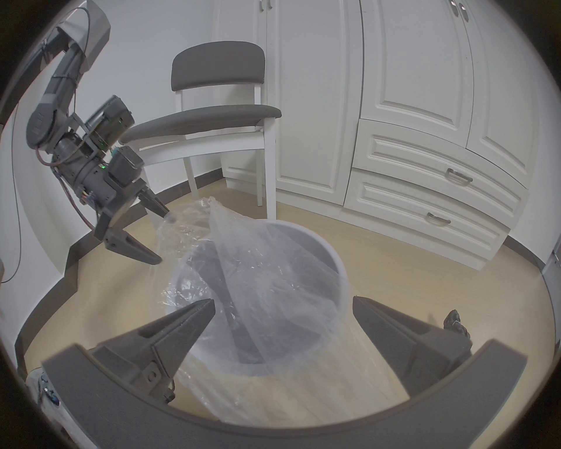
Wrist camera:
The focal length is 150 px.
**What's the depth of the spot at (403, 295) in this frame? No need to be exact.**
Approx. 37 cm.

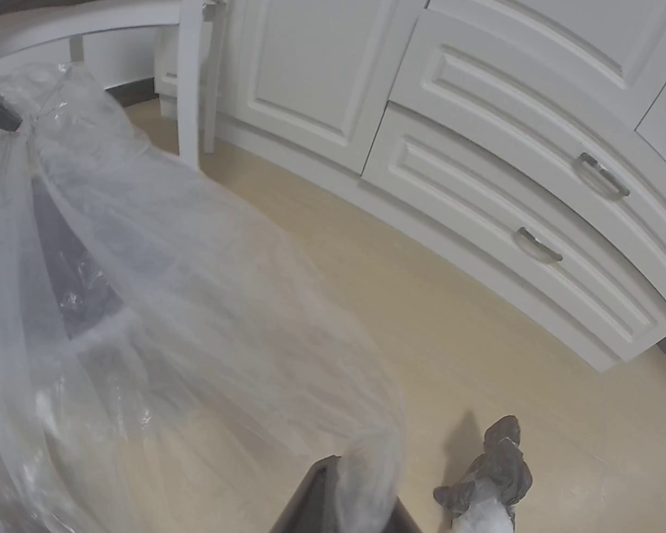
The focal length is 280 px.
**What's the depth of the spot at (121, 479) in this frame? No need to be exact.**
Approx. 20 cm.

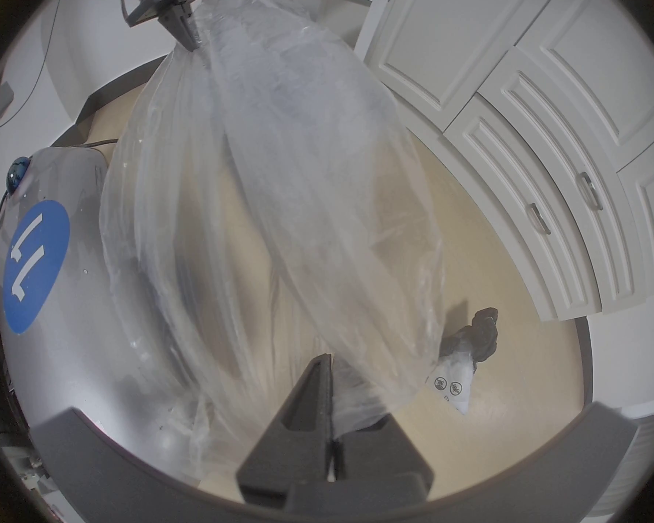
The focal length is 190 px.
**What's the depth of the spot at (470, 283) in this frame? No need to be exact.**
Approx. 42 cm.

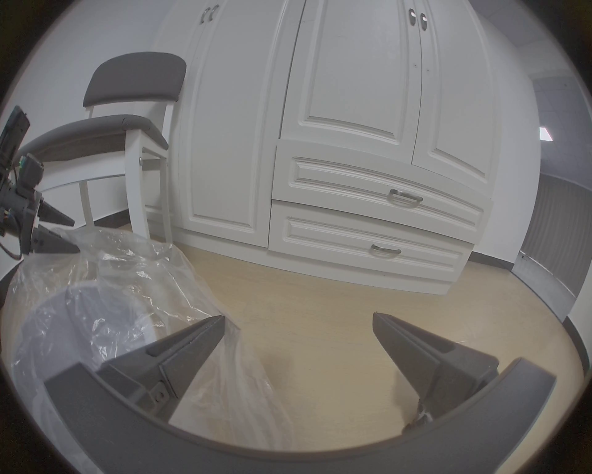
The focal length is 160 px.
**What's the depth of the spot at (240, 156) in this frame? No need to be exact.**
Approx. 46 cm.

